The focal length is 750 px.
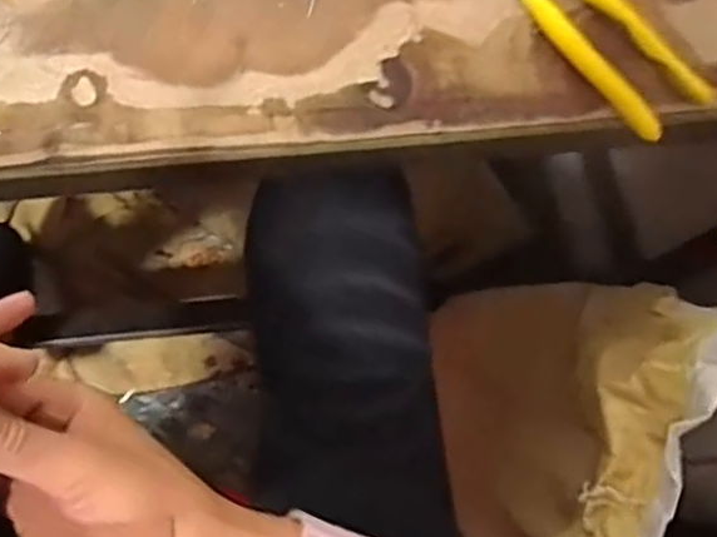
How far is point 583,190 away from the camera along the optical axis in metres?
1.09

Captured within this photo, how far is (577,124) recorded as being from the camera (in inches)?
16.99

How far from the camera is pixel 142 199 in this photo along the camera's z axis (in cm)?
109.8

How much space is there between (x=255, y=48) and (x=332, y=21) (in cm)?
4.9

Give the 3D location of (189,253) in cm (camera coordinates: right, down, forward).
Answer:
(-25.2, -2.4, 109.6)

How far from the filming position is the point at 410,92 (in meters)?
0.42

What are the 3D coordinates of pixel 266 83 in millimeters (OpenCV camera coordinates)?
(-52, -105, 409)

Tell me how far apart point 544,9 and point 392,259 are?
169 millimetres

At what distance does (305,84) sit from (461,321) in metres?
0.45

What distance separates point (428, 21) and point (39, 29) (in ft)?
0.74

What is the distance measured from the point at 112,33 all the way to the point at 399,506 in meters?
0.31

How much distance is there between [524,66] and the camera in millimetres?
436

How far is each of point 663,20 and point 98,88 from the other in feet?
1.08

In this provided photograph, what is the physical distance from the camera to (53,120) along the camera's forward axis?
381 mm

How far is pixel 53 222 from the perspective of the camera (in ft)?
3.46

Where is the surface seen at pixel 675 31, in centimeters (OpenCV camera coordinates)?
(18.1, -14.0, 45.3)

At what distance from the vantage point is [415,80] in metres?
0.42

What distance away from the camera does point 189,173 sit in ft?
3.67
